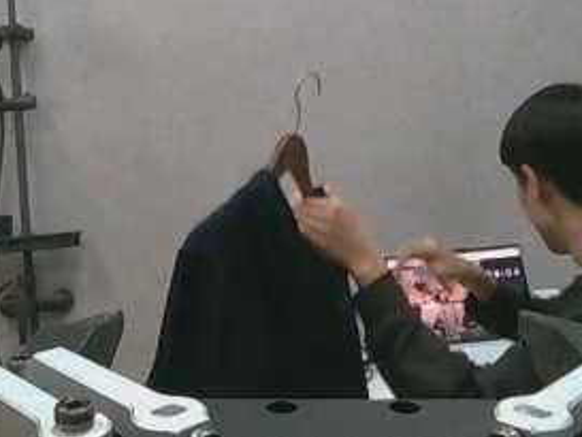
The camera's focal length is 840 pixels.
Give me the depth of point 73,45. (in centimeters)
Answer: Maybe 218.3 cm.
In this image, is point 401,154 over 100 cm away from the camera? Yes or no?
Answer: Yes.
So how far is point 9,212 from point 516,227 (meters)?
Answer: Just about 1.331 m.
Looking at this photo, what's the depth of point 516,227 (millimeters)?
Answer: Estimated at 2192 mm.
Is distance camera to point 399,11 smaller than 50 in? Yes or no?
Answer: No.
